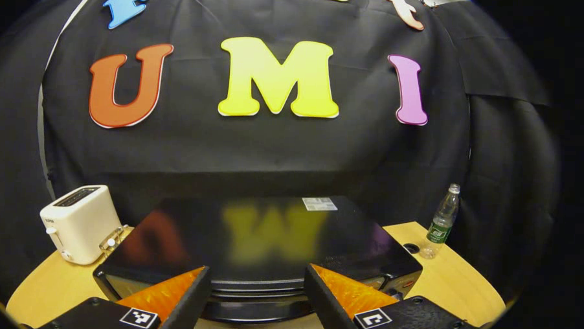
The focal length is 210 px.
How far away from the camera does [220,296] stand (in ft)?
0.402

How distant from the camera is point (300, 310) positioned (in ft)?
0.453

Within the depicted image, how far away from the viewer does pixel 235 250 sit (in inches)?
7.25

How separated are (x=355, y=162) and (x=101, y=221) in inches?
30.36

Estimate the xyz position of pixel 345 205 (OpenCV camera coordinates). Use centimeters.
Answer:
(9.0, 7.5, 32.8)

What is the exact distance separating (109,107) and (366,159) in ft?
2.898

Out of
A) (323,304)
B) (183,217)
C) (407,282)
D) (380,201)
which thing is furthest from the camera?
(380,201)

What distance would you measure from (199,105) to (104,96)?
36.0cm

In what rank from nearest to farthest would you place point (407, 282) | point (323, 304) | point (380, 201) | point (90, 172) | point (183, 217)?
1. point (323, 304)
2. point (407, 282)
3. point (183, 217)
4. point (90, 172)
5. point (380, 201)

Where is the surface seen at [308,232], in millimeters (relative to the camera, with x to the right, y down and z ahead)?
(22, 91, 235)

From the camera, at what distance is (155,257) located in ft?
0.485

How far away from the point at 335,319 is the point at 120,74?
81.0 cm

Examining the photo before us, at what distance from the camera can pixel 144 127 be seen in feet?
1.614

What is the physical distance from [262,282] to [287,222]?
119 millimetres

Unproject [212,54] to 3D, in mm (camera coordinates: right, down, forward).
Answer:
(-231, -398, 527)

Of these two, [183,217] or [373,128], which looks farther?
[373,128]

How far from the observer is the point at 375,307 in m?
0.076

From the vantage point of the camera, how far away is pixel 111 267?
0.364 feet

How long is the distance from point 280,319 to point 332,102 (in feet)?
2.097

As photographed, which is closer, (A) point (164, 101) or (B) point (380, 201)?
(A) point (164, 101)

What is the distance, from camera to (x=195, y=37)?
0.498 meters

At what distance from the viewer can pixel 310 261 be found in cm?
17.4

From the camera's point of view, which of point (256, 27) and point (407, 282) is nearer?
point (407, 282)
